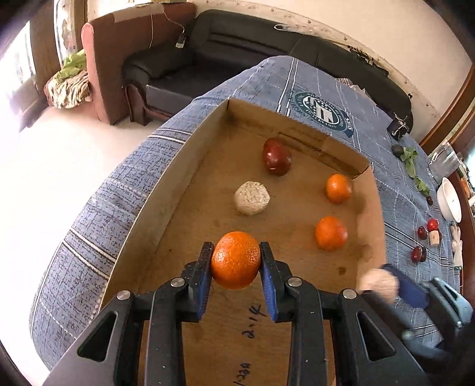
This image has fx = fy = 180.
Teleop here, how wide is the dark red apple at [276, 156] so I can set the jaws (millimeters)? 29mm
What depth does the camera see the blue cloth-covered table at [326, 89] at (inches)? 15.0in
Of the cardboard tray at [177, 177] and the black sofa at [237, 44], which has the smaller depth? the cardboard tray
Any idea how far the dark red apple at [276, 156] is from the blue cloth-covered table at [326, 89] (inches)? 15.3in
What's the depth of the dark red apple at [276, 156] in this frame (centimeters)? 17.0cm
